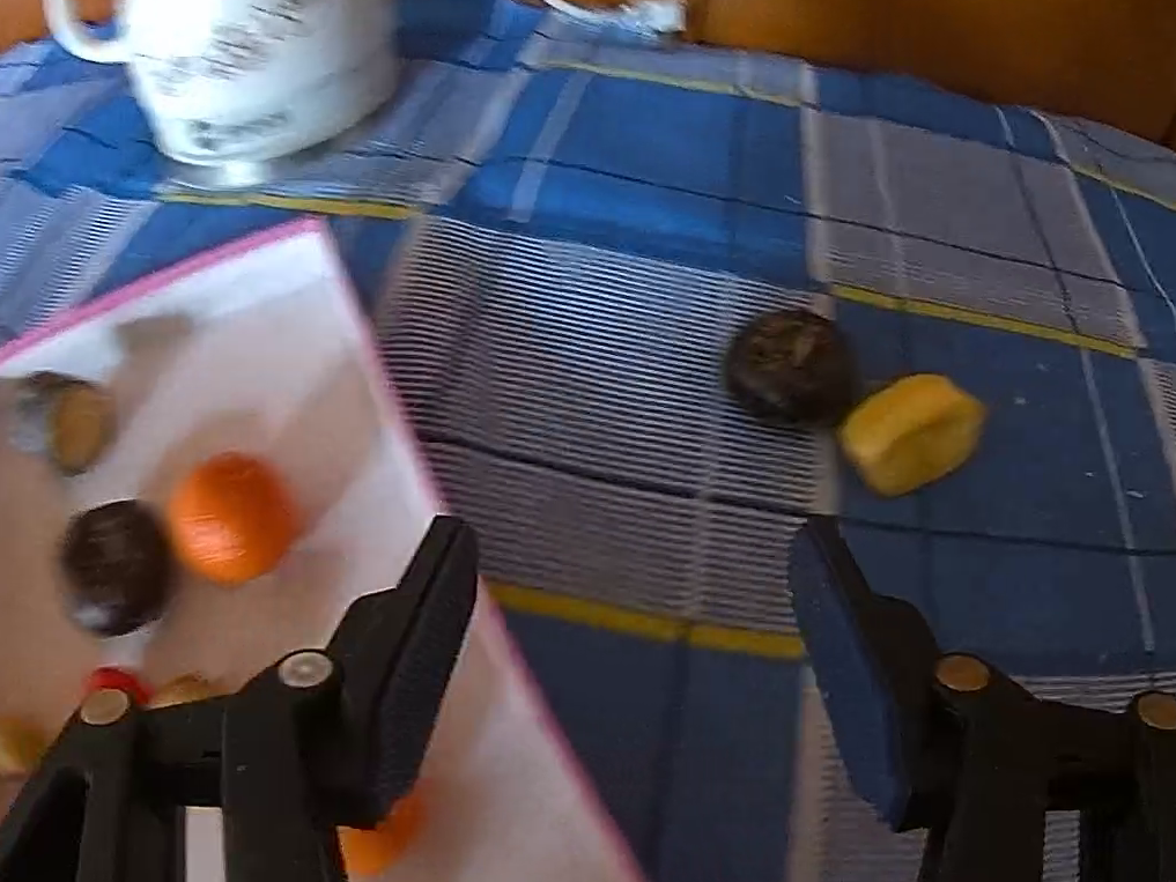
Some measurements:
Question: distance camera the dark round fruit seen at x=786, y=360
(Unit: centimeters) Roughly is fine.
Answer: roughly 24 cm

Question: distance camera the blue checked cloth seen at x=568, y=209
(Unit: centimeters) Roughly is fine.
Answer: roughly 31 cm

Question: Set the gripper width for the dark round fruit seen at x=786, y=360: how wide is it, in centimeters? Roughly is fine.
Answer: roughly 5 cm

